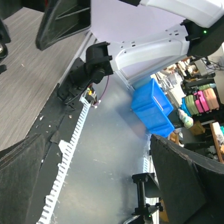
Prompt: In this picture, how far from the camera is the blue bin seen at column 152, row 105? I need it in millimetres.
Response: 770

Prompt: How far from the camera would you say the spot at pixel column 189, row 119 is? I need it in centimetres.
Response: 337.5

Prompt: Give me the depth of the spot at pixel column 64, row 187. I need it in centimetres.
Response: 40.6

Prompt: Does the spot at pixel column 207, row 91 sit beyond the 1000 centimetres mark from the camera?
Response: no

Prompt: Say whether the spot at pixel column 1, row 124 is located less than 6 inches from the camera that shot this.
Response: no

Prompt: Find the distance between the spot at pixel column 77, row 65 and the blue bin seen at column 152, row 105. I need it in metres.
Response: 0.353

